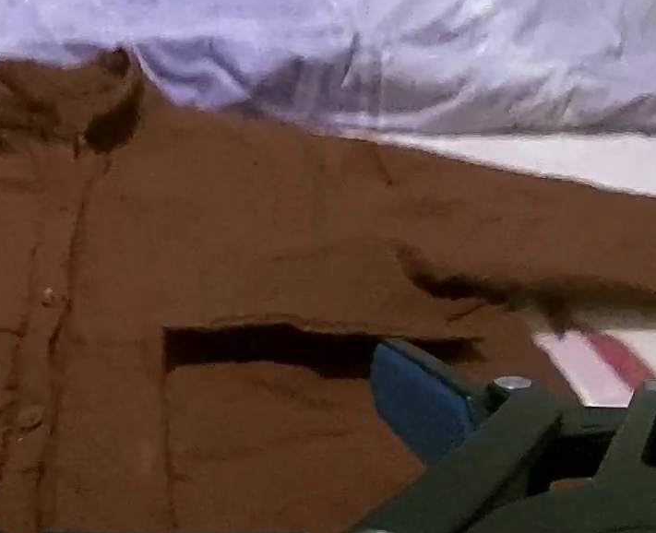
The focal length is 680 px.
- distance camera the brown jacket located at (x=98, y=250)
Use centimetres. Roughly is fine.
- 44cm
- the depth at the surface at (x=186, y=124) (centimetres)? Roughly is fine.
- 59cm
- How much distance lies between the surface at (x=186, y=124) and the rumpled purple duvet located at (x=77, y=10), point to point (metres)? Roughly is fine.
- 0.29m
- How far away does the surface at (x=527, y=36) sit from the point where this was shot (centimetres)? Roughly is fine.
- 85cm
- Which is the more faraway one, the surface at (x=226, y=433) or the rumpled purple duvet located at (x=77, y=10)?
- the rumpled purple duvet located at (x=77, y=10)
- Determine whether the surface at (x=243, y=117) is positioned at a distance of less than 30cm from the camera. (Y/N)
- N
